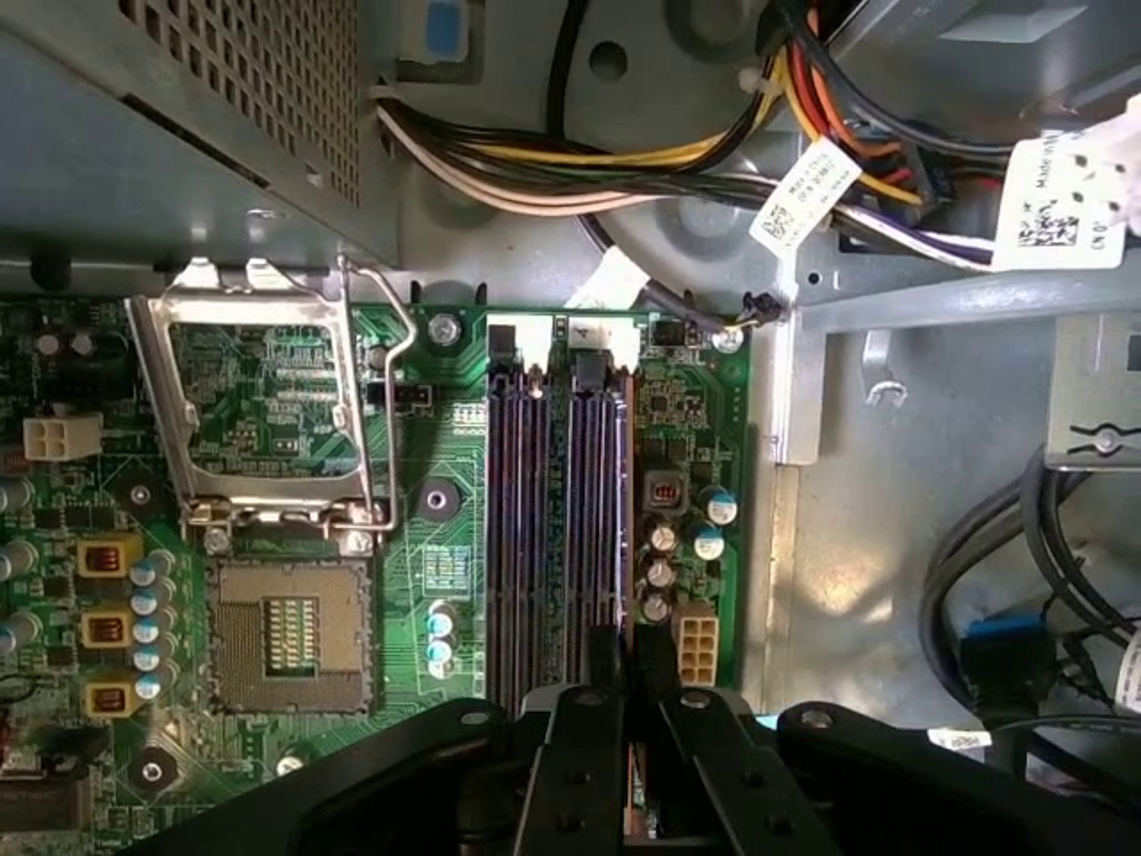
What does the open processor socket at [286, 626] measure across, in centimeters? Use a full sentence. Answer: The open processor socket at [286, 626] is approximately 4.1 centimeters in width.
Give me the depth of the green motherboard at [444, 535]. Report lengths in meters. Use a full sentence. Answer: The z-distance from the camera to the green motherboard at [444, 535] is 0.183 meters.
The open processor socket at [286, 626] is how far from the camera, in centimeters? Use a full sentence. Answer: Seen from the camera, the open processor socket at [286, 626] lies at a depth of 18.3 centimeters.
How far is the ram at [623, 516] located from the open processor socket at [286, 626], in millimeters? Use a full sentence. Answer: A straight line from the ram at [623, 516] to the open processor socket at [286, 626] would be 93 millimeters long.
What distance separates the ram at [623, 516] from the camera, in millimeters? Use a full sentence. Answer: The ram at [623, 516] is at a depth of 175 millimeters.
